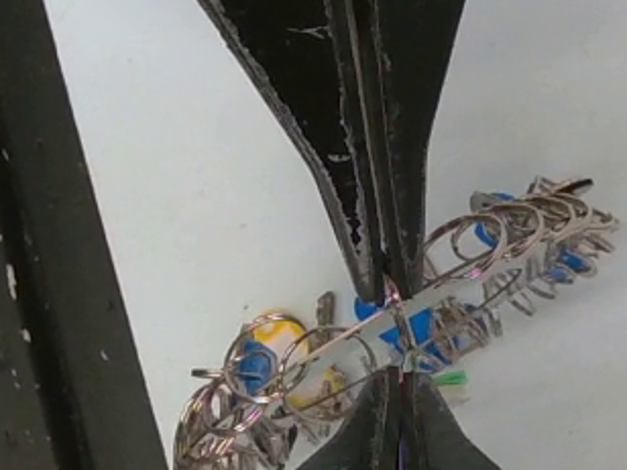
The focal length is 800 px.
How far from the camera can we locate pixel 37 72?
38.9 cm

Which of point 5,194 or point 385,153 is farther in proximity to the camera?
point 5,194

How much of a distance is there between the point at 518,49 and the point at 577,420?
0.169m

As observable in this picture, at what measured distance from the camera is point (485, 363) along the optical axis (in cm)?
33.1

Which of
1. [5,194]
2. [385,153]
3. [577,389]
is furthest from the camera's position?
[5,194]

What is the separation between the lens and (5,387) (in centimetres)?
34.7

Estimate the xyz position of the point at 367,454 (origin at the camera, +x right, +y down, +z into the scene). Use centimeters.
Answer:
(0.7, 2.8, 9.8)

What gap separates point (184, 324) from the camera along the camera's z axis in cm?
35.0

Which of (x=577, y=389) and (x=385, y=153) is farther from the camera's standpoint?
(x=577, y=389)

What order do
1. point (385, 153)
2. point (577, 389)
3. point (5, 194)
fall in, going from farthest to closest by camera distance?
point (5, 194)
point (577, 389)
point (385, 153)

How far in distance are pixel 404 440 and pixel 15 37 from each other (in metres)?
0.347

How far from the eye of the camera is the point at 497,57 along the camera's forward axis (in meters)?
0.363

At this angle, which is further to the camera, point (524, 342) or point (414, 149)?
point (524, 342)

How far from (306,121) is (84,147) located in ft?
0.874

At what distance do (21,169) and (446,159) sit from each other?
0.630 ft

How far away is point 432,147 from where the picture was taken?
35.6cm

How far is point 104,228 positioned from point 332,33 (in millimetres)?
264

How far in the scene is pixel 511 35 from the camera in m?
0.365

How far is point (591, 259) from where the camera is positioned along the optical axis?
333mm

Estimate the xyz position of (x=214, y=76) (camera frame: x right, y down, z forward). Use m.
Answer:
(-0.043, -0.071, 0.374)

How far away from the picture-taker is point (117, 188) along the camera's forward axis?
36.8cm

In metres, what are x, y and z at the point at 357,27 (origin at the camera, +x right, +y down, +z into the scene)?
(0.007, -0.031, 0.122)

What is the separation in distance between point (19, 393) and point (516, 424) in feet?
0.687
